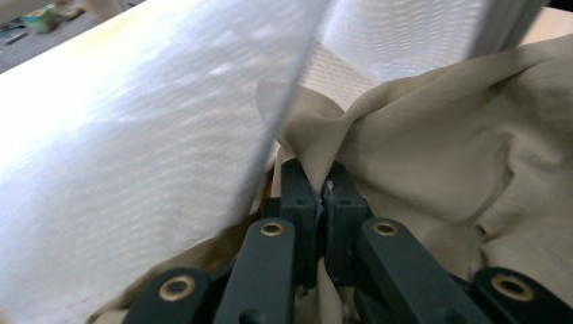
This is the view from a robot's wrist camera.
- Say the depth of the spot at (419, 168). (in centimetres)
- 11.2cm.
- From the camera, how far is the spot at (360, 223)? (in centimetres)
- 7.5cm.
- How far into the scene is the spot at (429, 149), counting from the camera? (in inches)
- 4.5in.
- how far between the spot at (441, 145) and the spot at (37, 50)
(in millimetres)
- 2053mm.
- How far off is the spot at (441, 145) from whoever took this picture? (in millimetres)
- 115mm.
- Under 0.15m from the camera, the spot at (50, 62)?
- No.
